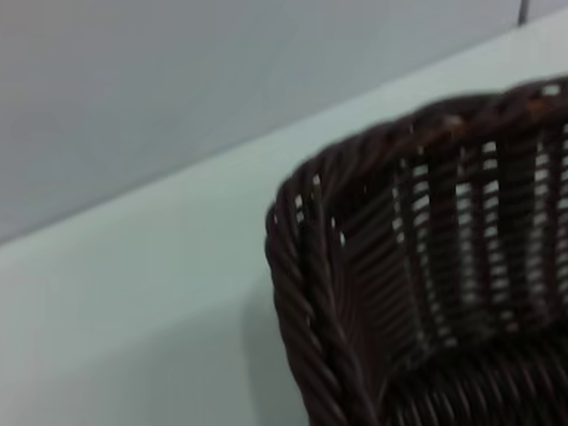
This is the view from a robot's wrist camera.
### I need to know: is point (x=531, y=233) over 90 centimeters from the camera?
No.

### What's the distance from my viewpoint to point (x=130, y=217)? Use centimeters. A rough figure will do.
48

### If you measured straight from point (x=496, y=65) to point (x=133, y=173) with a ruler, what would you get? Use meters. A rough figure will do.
0.21

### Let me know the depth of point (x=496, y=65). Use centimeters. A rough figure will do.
52

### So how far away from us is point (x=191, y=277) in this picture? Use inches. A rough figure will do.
18

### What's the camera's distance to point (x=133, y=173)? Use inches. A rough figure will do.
19

